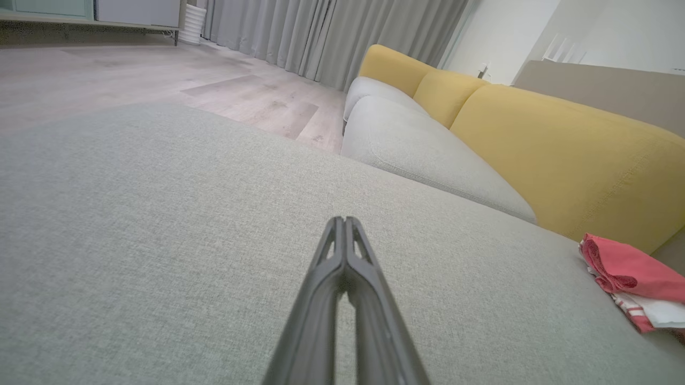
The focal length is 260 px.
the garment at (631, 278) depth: 13.1 in
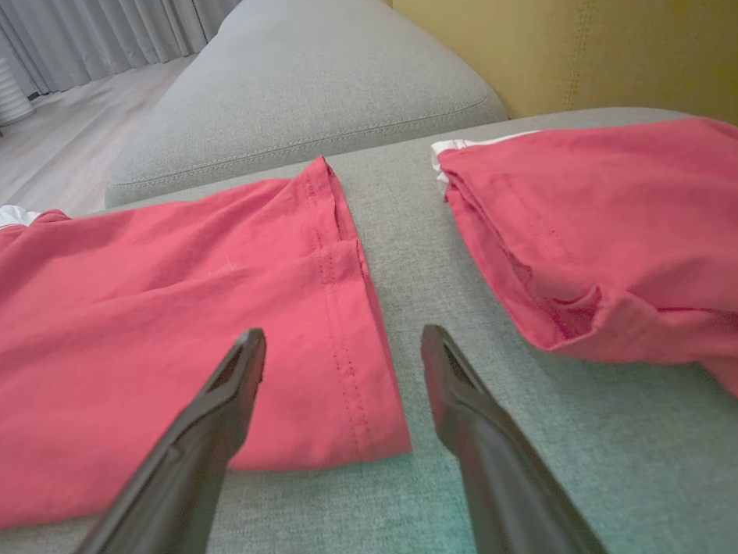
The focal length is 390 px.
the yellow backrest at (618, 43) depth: 16.3 in
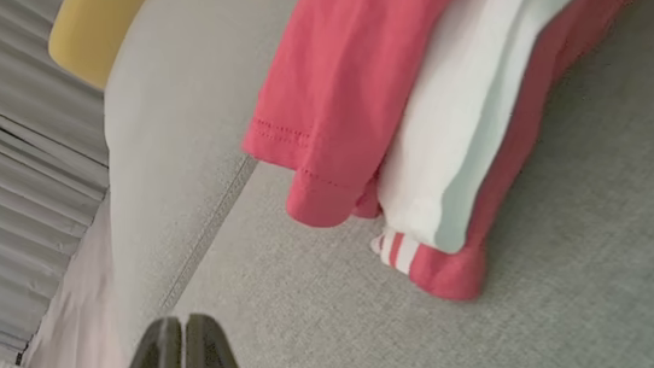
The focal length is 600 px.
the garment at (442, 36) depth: 7.9 in
